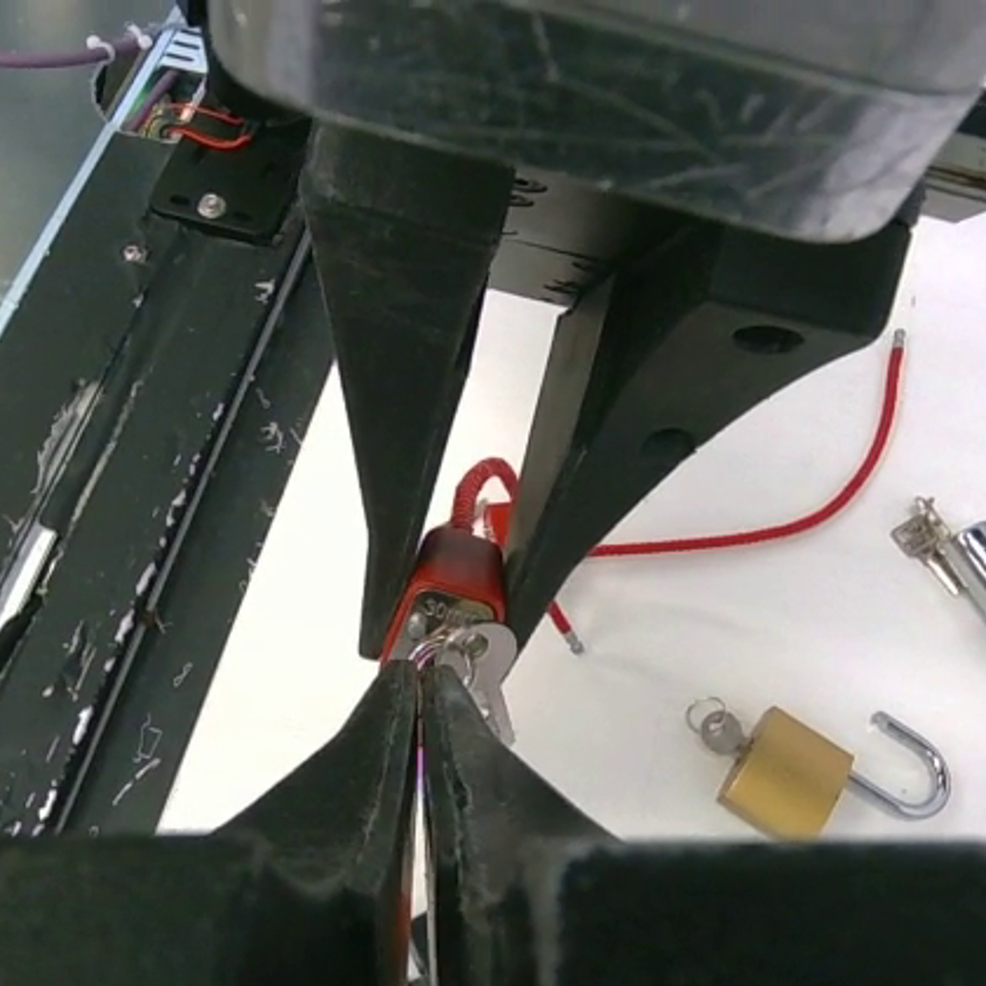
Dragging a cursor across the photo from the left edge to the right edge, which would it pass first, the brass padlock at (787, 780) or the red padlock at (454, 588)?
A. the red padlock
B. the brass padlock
A
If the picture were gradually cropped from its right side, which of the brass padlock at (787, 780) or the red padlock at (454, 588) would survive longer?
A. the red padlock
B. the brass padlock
A
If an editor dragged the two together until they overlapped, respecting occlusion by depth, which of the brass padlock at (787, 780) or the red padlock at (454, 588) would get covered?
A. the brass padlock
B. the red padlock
A
